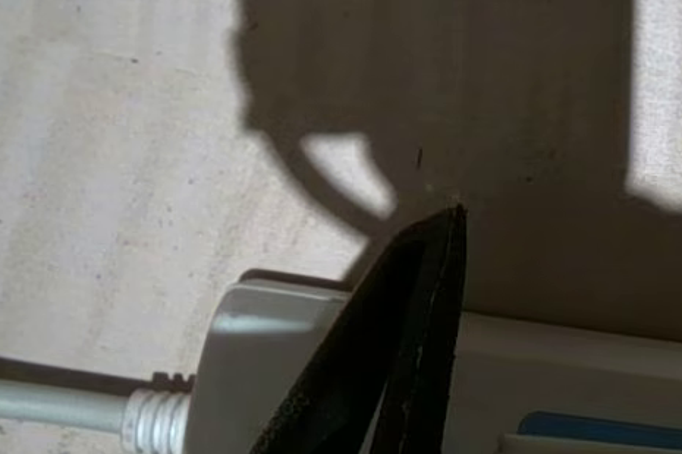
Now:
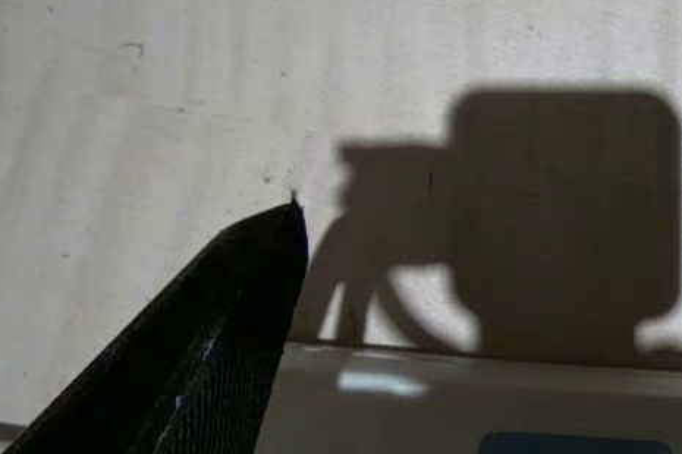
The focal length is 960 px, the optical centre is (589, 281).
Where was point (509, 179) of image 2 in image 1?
[506, 156]
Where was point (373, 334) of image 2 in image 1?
hidden
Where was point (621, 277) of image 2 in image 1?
[621, 267]
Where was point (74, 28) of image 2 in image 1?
out of view
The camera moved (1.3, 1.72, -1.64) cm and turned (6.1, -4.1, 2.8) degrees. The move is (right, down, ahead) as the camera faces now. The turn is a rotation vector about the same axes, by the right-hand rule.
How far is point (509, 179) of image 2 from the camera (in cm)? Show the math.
Match in image 1: (506, 156)
Lens distortion: small
Without the rotation = (506, 156) rotated by (-6.1, 4.1, -2.8) degrees = (572, 262)
Disparity in y = 262 - 179 = 83 px
Pixels from centre = 262 - 281 = -19 px
Depth = (focal length × move down - pixels from centre × move ahead) / disparity = (960 × 1.72 - (-19) × (-1.64)) / 83 = (1651.2 - 31.16) / 83 = 1620.04 / 83 = 19.5 cm
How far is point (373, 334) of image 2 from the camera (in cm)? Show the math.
Match in image 1: hidden, so can't triangulate
Estimated depth ≈ 19.7 cm
